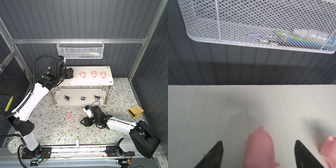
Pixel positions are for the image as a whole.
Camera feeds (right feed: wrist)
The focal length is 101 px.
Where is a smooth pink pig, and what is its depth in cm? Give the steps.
Location: (259, 155)
Edge pixels: (245, 152), (274, 152)
Size in the image = 274 - 245 = 29 px
Real size: about 2.9 cm
Distance = focal length * real size / size in the image = 101 * 2.9 / 29 = 10.1 cm
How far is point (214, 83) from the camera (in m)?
0.505
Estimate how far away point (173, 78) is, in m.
0.442
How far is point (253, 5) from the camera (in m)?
0.192
